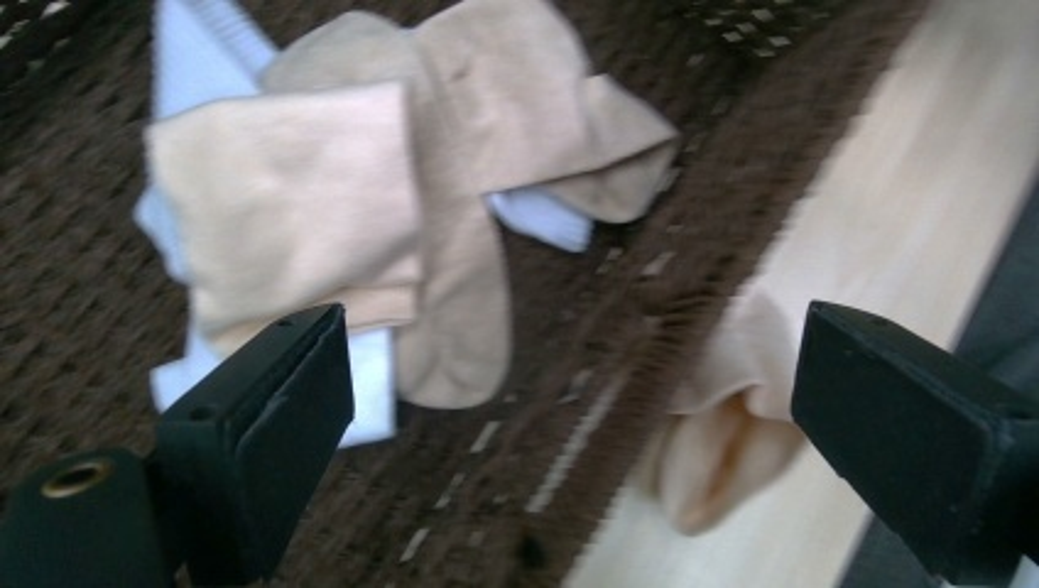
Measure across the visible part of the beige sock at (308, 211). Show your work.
Real span ≈ 7.5 cm
Endpoints: (181, 233), (416, 194)
Apparent span = √((416 − 181)² + (233 − 194)²) = 238 px
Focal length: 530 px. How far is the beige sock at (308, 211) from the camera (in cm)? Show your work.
Depth = focal length × real span ÷ apparent span = 530 × 7.5 ÷ 238 = 16.7 cm
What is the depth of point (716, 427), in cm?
25.4
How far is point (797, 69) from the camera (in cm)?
19.9
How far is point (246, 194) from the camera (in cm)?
17.2
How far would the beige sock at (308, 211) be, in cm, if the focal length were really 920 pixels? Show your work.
Depth = focal length × real span ÷ apparent span = 920 × 7.5 ÷ 238 = 29.0 cm
